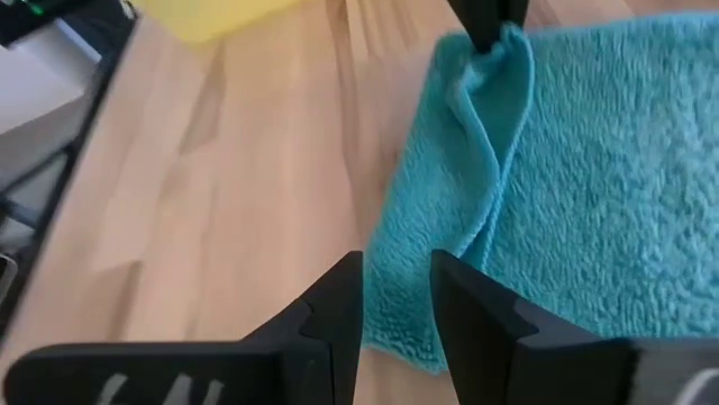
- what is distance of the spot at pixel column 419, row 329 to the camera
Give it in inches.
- 4.8 inches
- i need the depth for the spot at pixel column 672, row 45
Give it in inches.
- 5.3 inches
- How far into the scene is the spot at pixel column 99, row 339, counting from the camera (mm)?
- 182 millimeters
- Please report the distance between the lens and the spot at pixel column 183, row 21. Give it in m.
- 0.284 meters
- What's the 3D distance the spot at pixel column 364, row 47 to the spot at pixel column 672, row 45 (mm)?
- 148 millimeters
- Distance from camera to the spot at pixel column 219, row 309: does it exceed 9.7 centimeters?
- yes
